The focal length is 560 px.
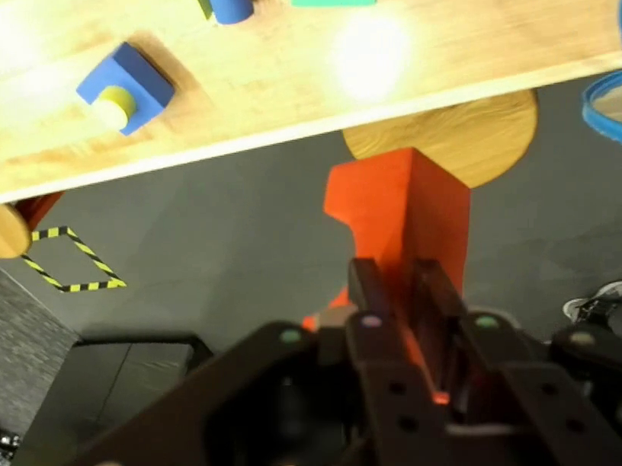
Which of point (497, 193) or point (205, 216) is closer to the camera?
point (497, 193)

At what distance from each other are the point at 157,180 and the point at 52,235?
0.81 metres

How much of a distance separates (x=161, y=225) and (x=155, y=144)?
172.5 centimetres

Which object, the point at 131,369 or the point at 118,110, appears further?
the point at 131,369

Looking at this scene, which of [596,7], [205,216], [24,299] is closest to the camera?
[596,7]

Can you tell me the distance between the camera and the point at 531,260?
6.457 ft

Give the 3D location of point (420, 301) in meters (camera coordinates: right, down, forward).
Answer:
(0.031, 0.020, 0.159)

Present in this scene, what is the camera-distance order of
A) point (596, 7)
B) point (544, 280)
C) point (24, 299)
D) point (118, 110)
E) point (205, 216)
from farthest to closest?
point (24, 299) → point (205, 216) → point (544, 280) → point (118, 110) → point (596, 7)

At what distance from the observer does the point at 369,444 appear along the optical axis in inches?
3.41

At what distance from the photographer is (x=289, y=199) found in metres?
2.07

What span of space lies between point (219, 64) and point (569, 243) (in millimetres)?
1599

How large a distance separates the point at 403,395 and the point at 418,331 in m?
0.07

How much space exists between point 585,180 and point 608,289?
20.62 inches

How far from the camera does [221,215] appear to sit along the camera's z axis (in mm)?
2237

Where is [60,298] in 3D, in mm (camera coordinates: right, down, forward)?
(-1405, 370, 3104)

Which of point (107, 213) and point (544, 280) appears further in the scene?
point (107, 213)

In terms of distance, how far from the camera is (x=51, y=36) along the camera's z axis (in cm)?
62.6

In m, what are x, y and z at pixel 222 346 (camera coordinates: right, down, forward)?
(-0.489, 0.627, 3.057)

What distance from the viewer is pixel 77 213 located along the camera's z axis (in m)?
2.46

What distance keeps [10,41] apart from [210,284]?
2.04 m

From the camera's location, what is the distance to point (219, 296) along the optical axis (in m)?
2.69

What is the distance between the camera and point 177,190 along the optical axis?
2189mm

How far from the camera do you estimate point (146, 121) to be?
2.041 ft
